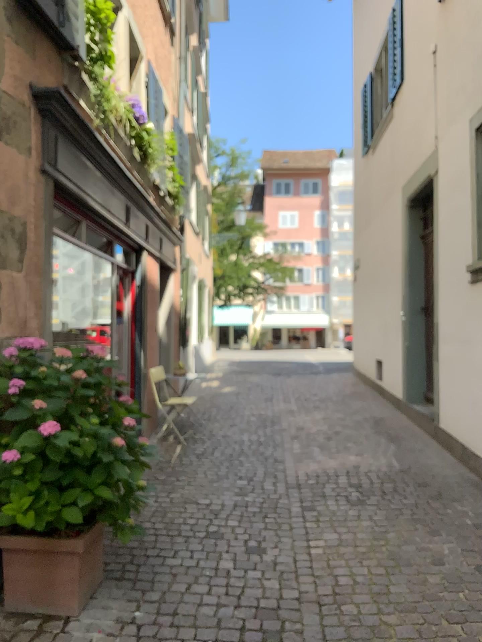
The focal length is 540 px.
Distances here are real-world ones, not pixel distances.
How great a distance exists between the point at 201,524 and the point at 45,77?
9.97 ft

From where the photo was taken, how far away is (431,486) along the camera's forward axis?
442 centimetres

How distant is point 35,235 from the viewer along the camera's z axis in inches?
117

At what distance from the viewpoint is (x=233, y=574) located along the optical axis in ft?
10.0

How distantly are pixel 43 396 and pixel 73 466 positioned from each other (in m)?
0.36

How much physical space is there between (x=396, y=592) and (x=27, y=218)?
2.79 meters

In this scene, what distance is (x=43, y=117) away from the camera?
3.13m

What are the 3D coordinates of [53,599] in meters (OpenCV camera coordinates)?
(-0.91, 1.34, 2.61)

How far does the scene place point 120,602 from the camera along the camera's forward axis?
8.98ft

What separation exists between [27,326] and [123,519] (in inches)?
44.8

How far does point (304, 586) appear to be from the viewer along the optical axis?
2.93m

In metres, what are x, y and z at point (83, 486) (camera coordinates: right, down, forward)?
(-0.75, 0.79, 2.55)

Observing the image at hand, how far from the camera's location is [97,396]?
3072mm

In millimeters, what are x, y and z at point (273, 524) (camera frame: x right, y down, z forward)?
(218, 1416, 3752)

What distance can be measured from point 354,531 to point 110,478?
1.78 metres

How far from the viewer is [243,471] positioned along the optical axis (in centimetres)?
492

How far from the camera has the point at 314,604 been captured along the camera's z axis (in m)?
2.76
